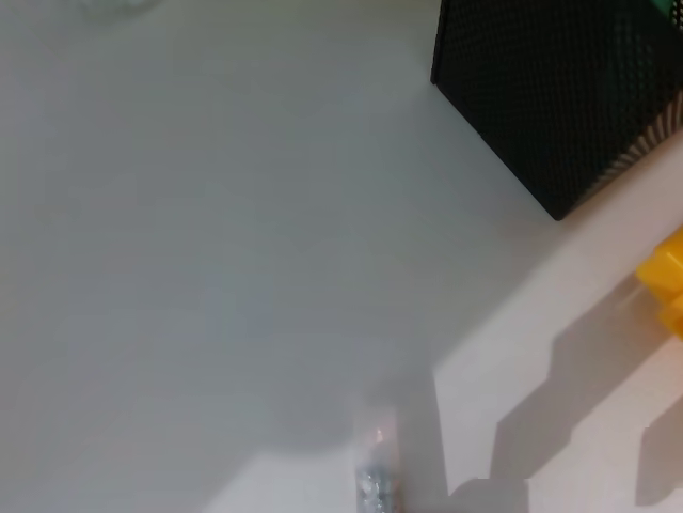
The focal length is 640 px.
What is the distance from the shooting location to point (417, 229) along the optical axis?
0.229 metres

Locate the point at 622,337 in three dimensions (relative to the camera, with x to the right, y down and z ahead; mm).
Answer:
(91, 26, 217)

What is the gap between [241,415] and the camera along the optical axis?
0.216 meters

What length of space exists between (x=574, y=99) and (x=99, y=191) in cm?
16.5

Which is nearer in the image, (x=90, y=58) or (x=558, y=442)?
(x=558, y=442)

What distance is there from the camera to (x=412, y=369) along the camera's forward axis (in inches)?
8.57

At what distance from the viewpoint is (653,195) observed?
228 mm

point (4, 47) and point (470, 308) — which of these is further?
point (4, 47)

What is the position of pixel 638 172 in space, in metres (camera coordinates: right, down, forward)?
(0.102, -0.030, 0.230)

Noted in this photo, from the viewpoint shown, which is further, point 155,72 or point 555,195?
point 155,72

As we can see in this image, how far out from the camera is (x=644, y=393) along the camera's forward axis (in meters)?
0.213

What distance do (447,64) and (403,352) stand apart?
99mm

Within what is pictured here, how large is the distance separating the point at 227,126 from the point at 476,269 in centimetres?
10.5

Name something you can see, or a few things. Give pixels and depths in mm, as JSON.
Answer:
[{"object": "knife", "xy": [376, 484], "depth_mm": 209}, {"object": "can", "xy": [667, 282], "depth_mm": 173}, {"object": "holder", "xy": [560, 90], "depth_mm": 171}]

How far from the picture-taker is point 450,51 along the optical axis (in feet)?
0.695

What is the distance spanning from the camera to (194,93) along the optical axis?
0.804 feet

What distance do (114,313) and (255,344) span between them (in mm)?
51

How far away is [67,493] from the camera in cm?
21.2
